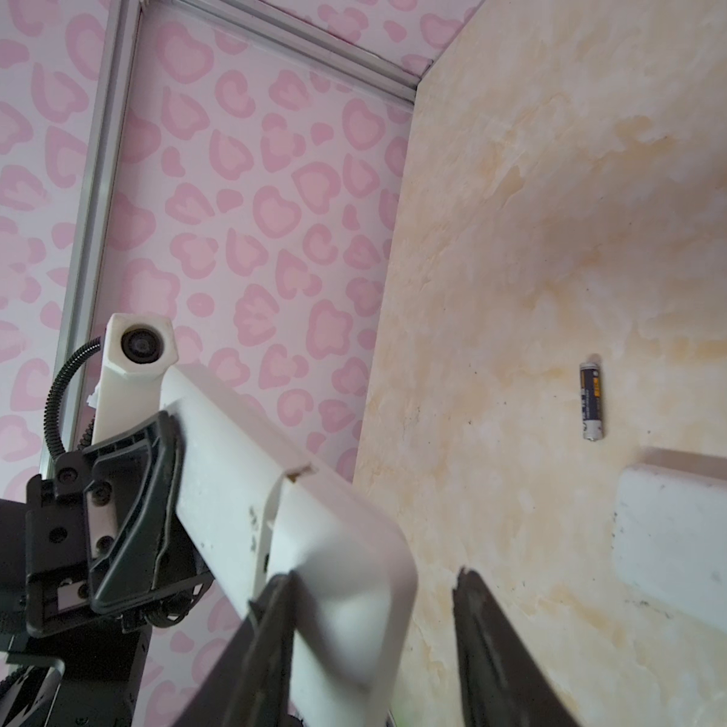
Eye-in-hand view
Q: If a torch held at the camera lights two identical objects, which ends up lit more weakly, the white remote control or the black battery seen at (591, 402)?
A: the black battery
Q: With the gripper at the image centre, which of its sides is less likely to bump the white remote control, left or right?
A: left
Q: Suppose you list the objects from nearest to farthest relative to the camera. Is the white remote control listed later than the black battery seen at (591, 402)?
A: no
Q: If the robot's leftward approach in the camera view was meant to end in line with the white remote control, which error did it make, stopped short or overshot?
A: overshot
